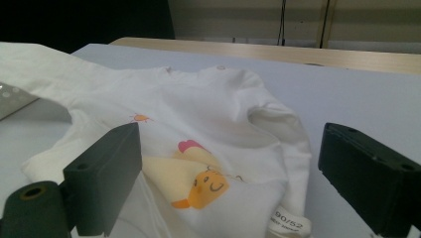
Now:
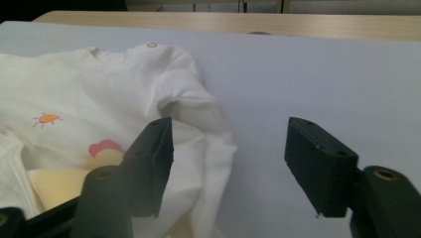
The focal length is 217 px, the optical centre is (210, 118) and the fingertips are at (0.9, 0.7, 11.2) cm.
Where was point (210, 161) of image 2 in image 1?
[288, 163]
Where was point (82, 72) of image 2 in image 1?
[161, 86]
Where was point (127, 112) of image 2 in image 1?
[213, 118]
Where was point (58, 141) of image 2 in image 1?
[149, 136]
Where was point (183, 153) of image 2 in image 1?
[266, 154]
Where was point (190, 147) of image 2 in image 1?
[270, 150]
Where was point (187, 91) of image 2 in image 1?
[270, 104]
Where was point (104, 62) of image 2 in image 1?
[179, 79]
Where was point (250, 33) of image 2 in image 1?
[305, 63]
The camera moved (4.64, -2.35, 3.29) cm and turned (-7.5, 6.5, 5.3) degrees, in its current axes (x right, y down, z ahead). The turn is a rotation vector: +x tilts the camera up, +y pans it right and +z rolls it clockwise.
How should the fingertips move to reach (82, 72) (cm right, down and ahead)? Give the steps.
Match in image 1: (161, 86)
Lens distortion: small
Corrected for the turn = (161, 86) rotated by (7.5, -6.5, -5.3) degrees = (128, 61)
Parallax in x = 128 - 82 = 46 px
Pixels from centre = 128 - 210 = -82 px
Depth = (focal length × move right - pixels from centre × move ahead) / parallax = (217 × 4.64 - (-82) × 3.29) / 46 = (1006.88 - (-269.78)) / 46 = 1276.66 / 46 = 27.8 cm
Right of the camera = (x - centre x) × depth / focal length = (82 - 210) × 27.8 / 217 = -16.4 cm
Down from the camera = (y - centre y) × depth / focal length = (72 - 118) × 27.8 / 217 = -5.9 cm
Offset = (right, down, depth) - fingertips = (-16.4, -5.9, 27.8) - (0.9, 0.7, 11.2) = (-17.3, -6.6, 16.6) cm
Would the fingertips close on that exact spot? no
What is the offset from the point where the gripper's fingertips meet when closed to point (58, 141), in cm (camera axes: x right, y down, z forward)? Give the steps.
Match in image 1: (149, 136)
Lens distortion: small
Corrected for the turn = (149, 136) rotated by (7.5, -6.5, -5.3) degrees = (122, 115)
Parallax in x = 122 - 58 = 64 px
Pixels from centre = 122 - 210 = -88 px
Depth = (focal length × move right - pixels from centre × move ahead) / parallax = (217 × 4.64 - (-88) × 3.29) / 64 = (1006.88 - (-289.52)) / 64 = 1296.4 / 64 = 20.3 cm
Right of the camera ≈ -14.4 cm
Down from the camera ≈ 2.2 cm
Offset = (right, down, depth) - fingertips = (-14.4, 2.2, 20.3) - (0.9, 0.7, 11.2) = (-15.3, 1.5, 9.1) cm
Would the fingertips close on that exact spot? no
